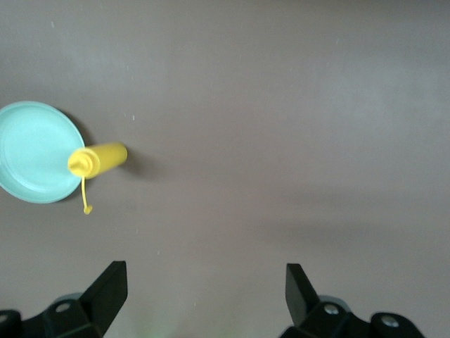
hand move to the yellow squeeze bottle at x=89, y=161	left: 19.6 cm, up: 4.4 cm, forward: 25.8 cm
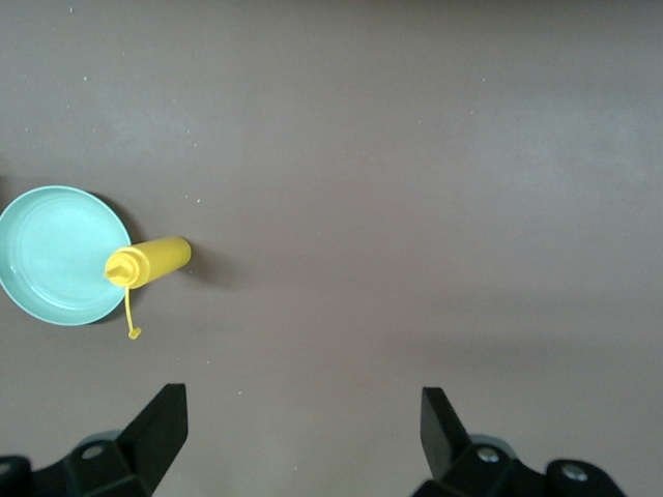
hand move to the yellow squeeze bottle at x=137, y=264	left: 20.0 cm, up: 1.3 cm, forward: 27.3 cm
